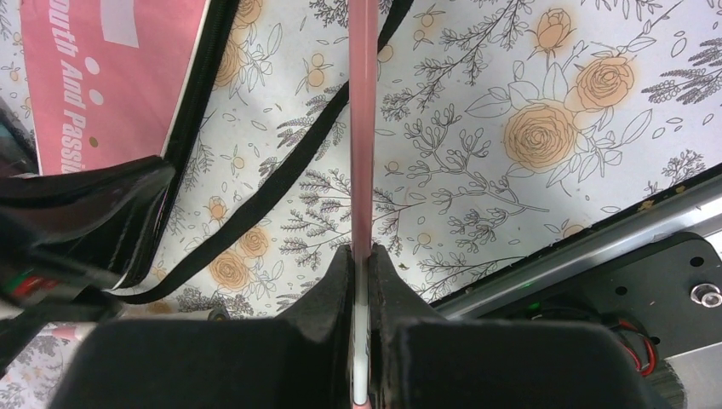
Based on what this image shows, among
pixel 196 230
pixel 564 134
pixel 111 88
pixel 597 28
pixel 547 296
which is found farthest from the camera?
pixel 196 230

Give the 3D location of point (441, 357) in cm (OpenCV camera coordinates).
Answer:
(0.7, 1.3, 3.2)

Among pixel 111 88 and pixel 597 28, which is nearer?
pixel 597 28

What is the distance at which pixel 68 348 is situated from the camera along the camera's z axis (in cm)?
42.9

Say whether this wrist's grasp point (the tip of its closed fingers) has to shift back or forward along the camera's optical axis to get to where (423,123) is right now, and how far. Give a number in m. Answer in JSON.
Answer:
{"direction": "forward", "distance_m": 0.080}

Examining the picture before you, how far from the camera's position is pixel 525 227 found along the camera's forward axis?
9.20 inches

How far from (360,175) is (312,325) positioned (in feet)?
0.156

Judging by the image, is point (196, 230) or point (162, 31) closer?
point (162, 31)

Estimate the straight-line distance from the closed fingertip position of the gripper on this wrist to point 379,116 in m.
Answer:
0.116

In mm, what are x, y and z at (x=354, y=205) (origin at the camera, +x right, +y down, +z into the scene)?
(-3, -1, 114)

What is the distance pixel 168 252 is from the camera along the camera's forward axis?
33.0cm

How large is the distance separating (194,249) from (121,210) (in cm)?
10.5

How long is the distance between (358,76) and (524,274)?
20.3cm

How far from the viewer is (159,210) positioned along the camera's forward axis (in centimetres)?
30.5

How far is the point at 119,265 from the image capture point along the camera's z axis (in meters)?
0.227

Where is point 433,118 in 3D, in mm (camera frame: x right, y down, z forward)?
(43, -56, 226)

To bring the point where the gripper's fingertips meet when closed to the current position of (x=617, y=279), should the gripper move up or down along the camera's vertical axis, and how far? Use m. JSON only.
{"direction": "down", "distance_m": 0.025}

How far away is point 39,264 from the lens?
15.2cm

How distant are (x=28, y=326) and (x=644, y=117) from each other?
321 millimetres

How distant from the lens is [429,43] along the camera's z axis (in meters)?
0.213

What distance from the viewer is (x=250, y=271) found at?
0.310 meters

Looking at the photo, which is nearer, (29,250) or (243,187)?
(29,250)

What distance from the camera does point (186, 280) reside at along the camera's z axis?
0.335 metres

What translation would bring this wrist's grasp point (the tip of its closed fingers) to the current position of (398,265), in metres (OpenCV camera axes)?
(0.026, 0.023, 0.119)

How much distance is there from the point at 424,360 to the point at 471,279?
0.238 m

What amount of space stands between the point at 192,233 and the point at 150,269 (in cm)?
7.1

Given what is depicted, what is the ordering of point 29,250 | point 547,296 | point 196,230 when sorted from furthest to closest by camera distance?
1. point 196,230
2. point 547,296
3. point 29,250
